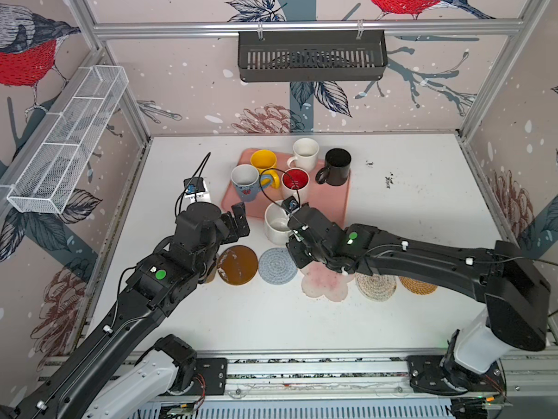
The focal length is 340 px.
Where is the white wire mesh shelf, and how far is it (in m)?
(46, 183), 0.709 m
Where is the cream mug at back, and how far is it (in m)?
(305, 150), 1.097 m
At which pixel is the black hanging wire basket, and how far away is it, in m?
(264, 57), 0.963 m
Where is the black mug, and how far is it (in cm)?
(335, 170), 104.3 cm
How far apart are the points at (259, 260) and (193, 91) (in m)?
0.603
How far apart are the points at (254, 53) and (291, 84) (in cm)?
20.4
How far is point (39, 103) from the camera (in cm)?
77.2
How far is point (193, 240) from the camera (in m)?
0.524
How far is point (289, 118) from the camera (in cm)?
123.8
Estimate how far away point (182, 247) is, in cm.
53.6
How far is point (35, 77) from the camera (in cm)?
76.8
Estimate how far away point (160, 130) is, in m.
1.258
